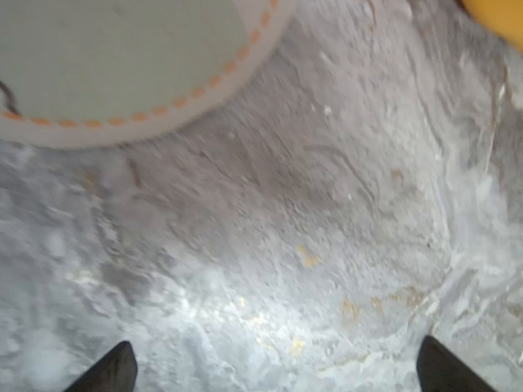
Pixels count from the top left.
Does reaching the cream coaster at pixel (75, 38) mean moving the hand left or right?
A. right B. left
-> B.
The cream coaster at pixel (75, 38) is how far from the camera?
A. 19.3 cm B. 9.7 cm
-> B.
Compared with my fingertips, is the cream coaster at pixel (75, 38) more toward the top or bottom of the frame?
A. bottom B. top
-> B.
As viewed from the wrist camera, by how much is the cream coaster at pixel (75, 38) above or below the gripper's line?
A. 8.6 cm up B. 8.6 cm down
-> A.
